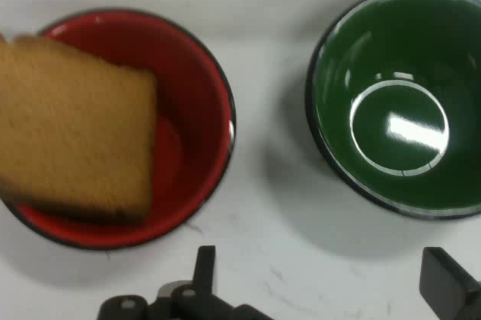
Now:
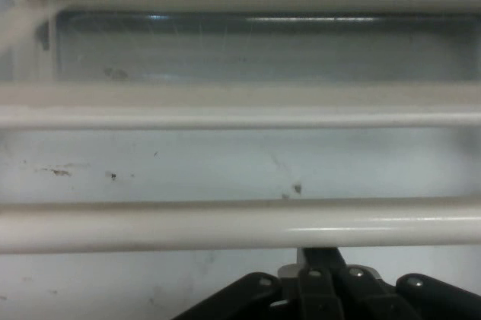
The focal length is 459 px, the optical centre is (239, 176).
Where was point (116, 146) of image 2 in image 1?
out of view
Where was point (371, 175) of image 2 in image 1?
out of view
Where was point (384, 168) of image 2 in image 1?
out of view
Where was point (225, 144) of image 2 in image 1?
out of view
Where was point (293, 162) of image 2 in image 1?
out of view
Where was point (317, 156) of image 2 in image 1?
out of view
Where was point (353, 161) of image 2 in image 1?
out of view
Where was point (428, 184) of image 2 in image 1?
out of view
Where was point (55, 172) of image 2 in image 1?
out of view
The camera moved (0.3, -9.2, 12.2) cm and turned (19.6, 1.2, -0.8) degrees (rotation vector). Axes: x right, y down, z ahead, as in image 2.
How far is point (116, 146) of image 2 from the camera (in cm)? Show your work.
Match in image 1: out of view, so can't triangulate
Estimated depth ≈ 34.1 cm
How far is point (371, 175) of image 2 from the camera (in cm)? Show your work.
Match in image 1: out of view, so can't triangulate
Estimated depth ≈ 33.4 cm
